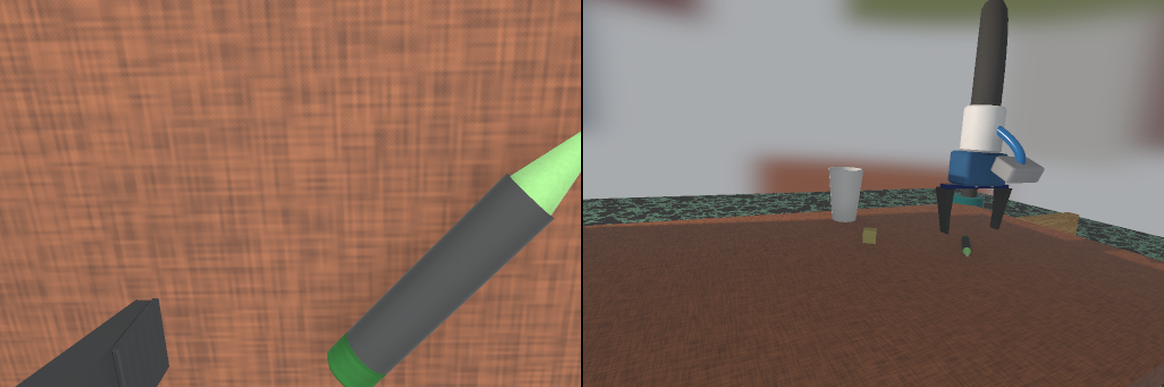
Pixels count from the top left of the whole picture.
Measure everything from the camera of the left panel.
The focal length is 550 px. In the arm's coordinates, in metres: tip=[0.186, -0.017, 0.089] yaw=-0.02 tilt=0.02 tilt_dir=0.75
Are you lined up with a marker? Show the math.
Marker: pixel (461, 261)
Going straight down, the gripper lands at: (417, 294)
Gap right in the picture ≈ 0.009 m
Gap up in the picture ≈ 0.009 m
Picture right, in the arm's axes = (cos(yaw), sin(yaw)) = (cos(-0.02), sin(-0.02)) = (1.000, -0.020)
Picture up, in the arm's axes = (-sin(yaw), cos(yaw)) = (0.020, 1.000)
Move = gap right × picture right + gap up × picture up = 0.009 × (1.000, -0.020) + 0.009 × (0.020, 1.000) = (0.009, 0.009) m
Goal = tip + move = (0.186, -0.017) + (0.009, 0.009) = (0.195, -0.008) m
Length of the move = √(0.009² + 0.009²) = 0.013 m
Lined up (within 0.02 m)? 0.013 < 0.02, so yes
